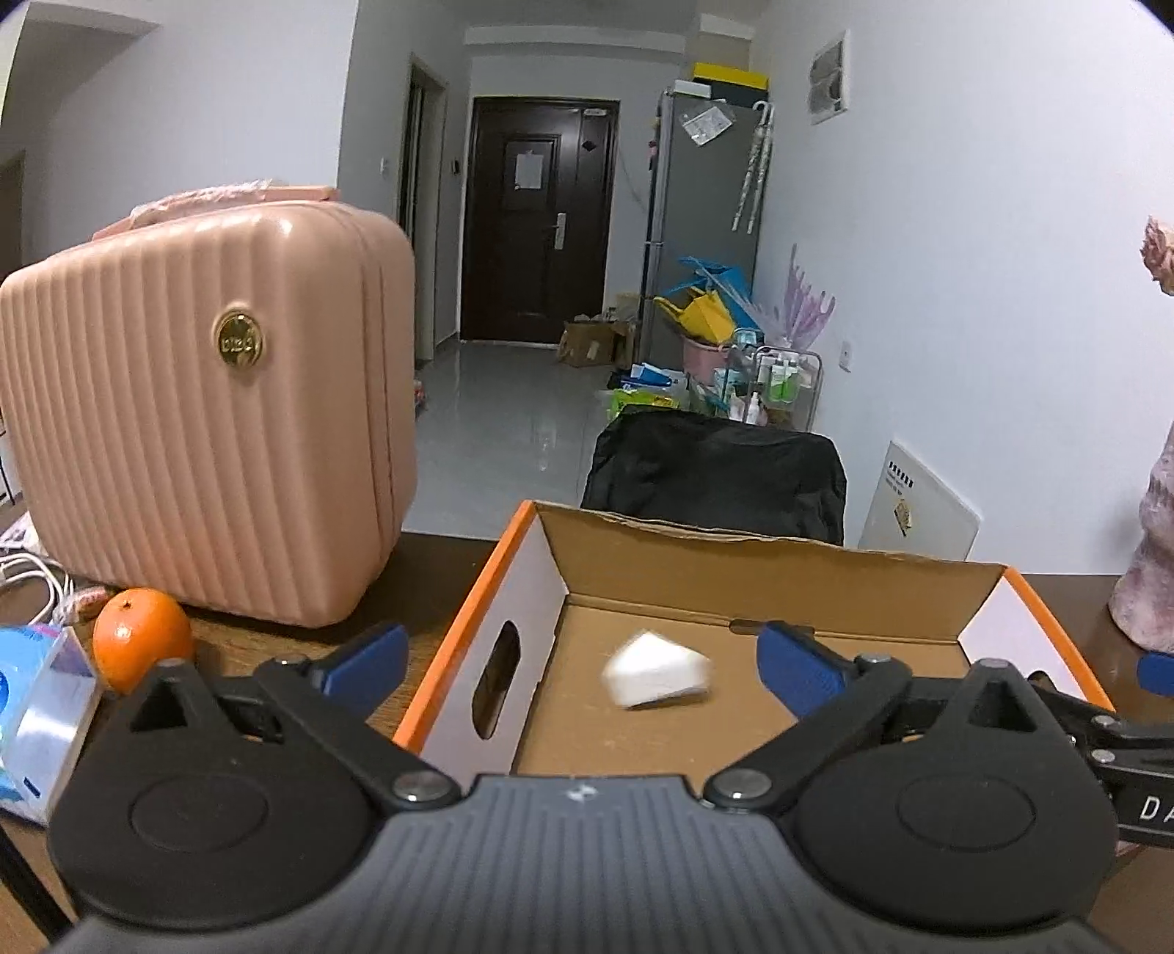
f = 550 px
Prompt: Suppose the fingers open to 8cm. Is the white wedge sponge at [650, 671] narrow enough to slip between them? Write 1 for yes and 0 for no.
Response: 1

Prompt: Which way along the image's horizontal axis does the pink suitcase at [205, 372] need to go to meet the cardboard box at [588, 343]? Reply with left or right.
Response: right

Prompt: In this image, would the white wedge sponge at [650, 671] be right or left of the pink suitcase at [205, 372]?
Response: right

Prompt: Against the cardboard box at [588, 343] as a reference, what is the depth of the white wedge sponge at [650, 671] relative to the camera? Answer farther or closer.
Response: closer

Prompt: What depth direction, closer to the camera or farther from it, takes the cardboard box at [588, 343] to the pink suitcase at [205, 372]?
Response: closer

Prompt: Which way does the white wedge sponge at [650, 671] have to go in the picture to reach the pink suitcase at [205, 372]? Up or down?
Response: up

